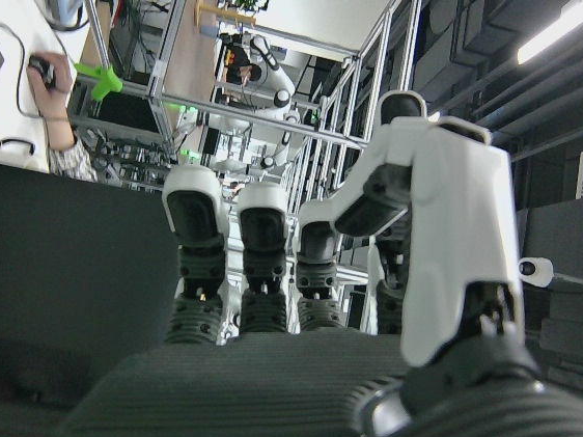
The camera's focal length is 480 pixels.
What's the range from the camera to the point at (321, 387) (centimeters)? Tell me briefly.
Answer:
Approximately 9.2 cm.
What's the range from the camera to the point at (388, 151) (centimeters)? Tell me briefly.
Answer:
Approximately 9.7 cm.
What's the range from the camera to the point at (494, 363) (centimeters)? Tell me briefly.
Answer:
Approximately 7.3 cm.
What's the range from the camera to the point at (199, 411) (centimeters)? Tell me briefly.
Answer:
Approximately 8.7 cm.
What's the range from the camera to the point at (119, 213) (centimeters)? Tell me briefly.
Answer:
Approximately 57.0 cm.
What's the range from the camera to the point at (346, 345) (centimeters)? Tell me briefly.
Answer:
Approximately 10.7 cm.
What is the distance between the camera and the point at (217, 316) (centimeters)? Tell me briefly.
Answer:
Looks like 17.2 cm.
How far is it from the point at (346, 345) over to the point at (321, 387) (centimeters)? Tell me briefly.
Answer:
Around 1.7 cm.
